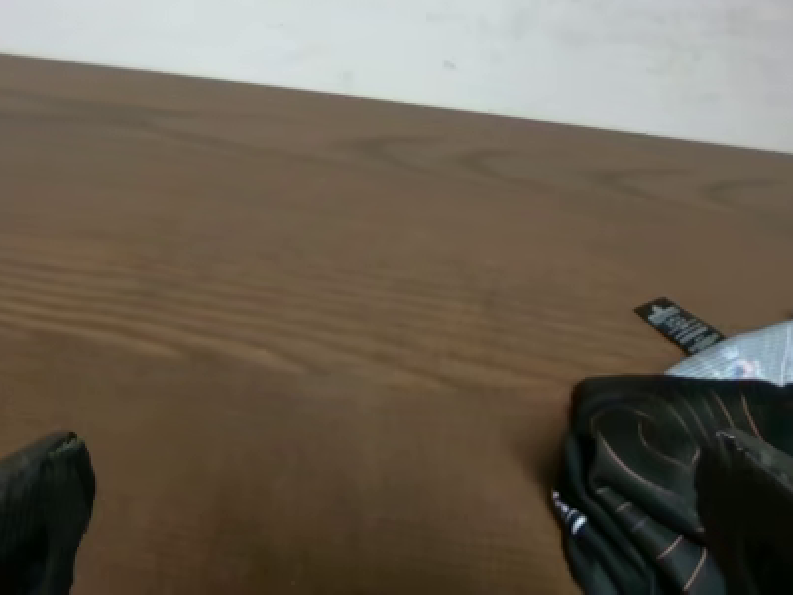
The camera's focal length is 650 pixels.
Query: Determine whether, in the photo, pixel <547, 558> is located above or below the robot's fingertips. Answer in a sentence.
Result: Pixel <547, 558> appears below the robot's fingertips in the photo.
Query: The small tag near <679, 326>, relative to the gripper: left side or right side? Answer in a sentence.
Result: In the photo, the small tag near <679, 326> is found to the right of the gripper.
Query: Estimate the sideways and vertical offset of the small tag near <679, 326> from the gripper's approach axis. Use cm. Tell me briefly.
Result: You'd move 16.7cm to the right and 14.3cm down.
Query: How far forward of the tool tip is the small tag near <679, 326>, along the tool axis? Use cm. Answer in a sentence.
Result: Depth-wise, along the approach, the small tag near <679, 326> lies in front of the fingers by 25.1cm.
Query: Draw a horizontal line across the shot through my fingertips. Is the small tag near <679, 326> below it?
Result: No.
